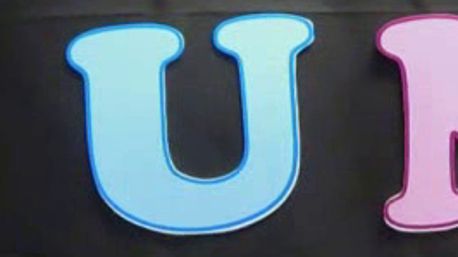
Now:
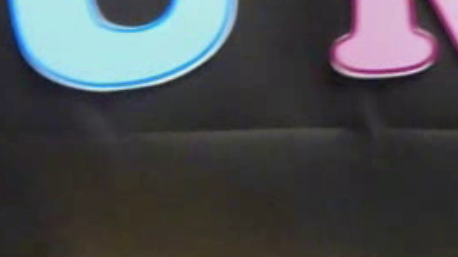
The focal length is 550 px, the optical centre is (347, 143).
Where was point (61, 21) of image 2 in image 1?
[138, 168]
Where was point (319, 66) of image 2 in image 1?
[372, 221]
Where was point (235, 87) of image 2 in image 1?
[296, 237]
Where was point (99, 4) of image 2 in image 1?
[174, 155]
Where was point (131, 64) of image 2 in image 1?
[203, 213]
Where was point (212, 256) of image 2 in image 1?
out of view
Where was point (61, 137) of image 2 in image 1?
out of view
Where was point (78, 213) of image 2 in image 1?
out of view
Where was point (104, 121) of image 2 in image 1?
out of view
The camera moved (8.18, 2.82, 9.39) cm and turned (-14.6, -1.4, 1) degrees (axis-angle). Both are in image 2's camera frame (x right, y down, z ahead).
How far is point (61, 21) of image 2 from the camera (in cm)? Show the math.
Match in image 1: (138, 168)
Lens distortion: too large to triangulate
Depth by eye ~ 58.3 cm
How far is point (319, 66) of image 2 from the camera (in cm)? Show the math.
Match in image 1: (372, 221)
Lens distortion: too large to triangulate
Depth by eye ~ 60.6 cm
